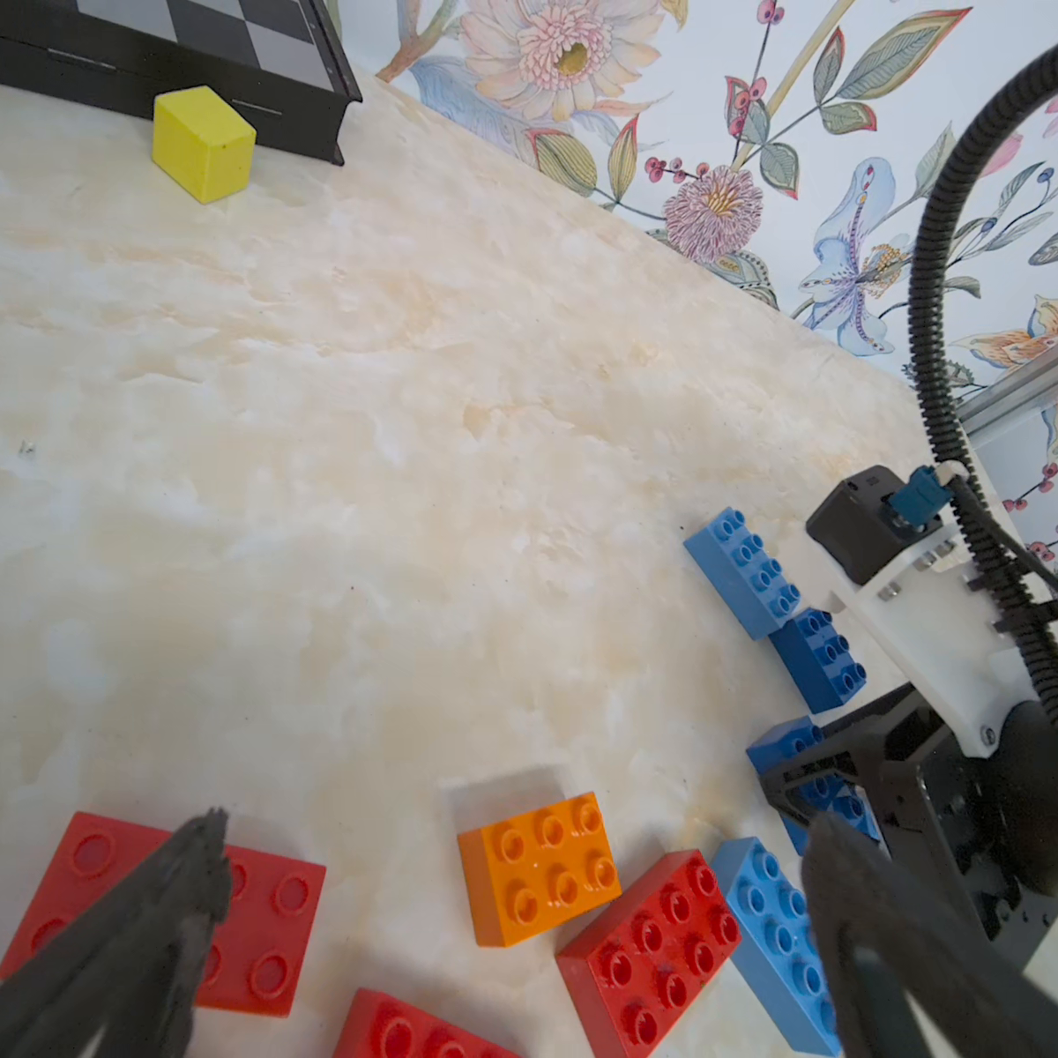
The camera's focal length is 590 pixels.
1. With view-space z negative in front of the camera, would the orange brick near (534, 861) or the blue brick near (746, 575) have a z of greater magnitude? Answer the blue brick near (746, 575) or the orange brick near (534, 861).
The blue brick
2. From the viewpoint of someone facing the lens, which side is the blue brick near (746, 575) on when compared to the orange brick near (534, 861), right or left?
Left
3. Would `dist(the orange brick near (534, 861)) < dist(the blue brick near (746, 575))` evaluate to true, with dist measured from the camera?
Yes
